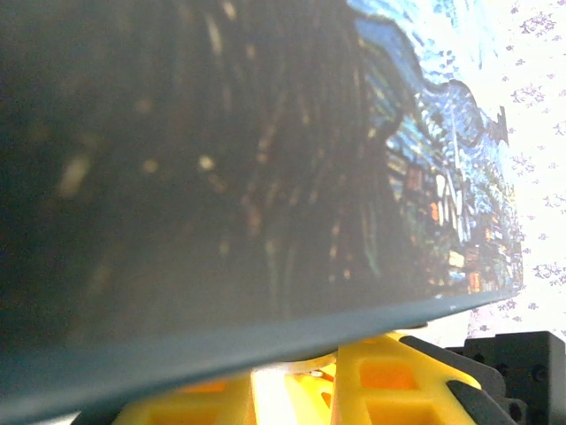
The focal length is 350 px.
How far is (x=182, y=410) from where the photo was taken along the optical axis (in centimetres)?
5.7

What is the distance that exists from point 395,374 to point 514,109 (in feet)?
2.218

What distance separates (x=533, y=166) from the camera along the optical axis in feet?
1.877

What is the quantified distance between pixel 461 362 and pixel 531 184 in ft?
1.900

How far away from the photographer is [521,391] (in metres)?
0.131

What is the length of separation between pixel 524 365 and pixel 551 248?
0.537m

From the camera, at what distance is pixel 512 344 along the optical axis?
14.2 centimetres

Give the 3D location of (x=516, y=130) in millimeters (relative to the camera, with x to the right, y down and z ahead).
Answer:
(393, -141, 590)

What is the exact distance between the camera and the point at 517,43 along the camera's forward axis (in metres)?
0.591

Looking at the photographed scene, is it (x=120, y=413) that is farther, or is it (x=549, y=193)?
(x=549, y=193)

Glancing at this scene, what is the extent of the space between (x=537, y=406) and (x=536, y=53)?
0.649 m

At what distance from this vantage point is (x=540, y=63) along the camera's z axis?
56.9 cm

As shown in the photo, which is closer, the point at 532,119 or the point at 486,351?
the point at 486,351

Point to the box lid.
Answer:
(265, 177)

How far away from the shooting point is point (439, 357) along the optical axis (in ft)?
0.399

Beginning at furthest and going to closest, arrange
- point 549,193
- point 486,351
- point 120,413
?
point 549,193
point 486,351
point 120,413

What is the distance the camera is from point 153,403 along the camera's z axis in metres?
0.056

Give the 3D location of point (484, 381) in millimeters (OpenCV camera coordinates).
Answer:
(68, 58, 119)
